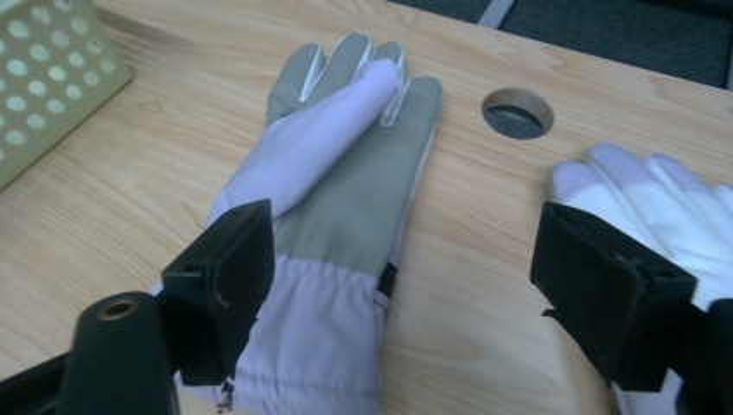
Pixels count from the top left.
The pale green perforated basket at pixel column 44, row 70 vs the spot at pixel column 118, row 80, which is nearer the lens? The pale green perforated basket at pixel column 44, row 70 is closer.
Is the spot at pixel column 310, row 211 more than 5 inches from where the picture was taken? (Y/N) Y
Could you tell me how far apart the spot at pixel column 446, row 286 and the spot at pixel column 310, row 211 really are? Best guess: 3.3 inches.
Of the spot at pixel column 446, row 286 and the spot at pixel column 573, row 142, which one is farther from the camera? The spot at pixel column 573, row 142 is the more distant one.
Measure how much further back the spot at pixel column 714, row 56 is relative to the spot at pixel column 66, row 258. Estimated 37.0 inches.
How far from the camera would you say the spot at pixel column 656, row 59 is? About 45.4 inches.
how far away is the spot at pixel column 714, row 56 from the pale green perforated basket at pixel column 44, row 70 Somewhere around 63.8 inches.
